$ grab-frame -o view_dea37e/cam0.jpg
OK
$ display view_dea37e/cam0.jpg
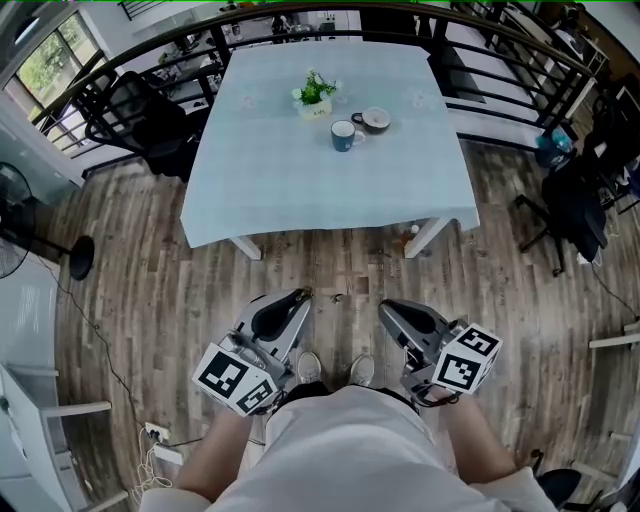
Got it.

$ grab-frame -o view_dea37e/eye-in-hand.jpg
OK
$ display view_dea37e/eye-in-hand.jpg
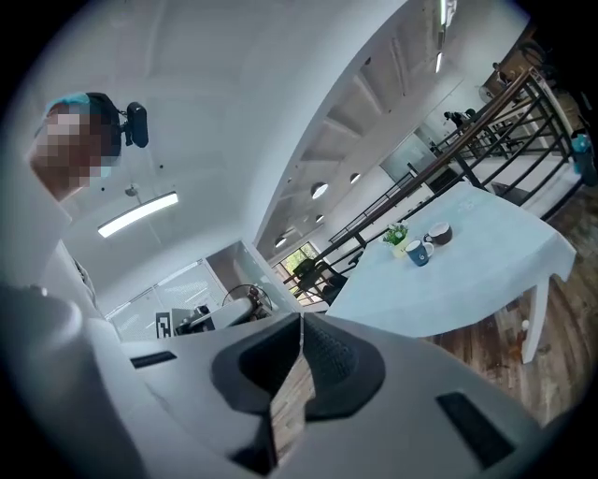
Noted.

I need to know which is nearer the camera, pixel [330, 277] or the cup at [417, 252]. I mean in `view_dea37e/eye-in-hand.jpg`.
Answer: cup at [417, 252]
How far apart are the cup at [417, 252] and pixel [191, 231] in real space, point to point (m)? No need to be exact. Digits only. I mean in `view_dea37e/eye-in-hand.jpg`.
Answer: 3.6
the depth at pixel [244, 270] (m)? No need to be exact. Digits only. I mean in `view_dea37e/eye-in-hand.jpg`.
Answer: 3.6
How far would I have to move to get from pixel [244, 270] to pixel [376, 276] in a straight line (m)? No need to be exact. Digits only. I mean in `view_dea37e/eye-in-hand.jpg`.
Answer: 3.5
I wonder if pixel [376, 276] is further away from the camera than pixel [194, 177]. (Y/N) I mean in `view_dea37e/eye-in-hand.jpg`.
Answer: N
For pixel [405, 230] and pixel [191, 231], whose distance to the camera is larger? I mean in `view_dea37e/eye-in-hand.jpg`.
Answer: pixel [191, 231]
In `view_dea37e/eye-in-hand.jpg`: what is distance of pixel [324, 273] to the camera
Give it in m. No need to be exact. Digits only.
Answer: 1.8
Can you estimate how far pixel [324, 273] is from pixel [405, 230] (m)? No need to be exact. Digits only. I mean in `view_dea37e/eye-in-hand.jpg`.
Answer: 1.3
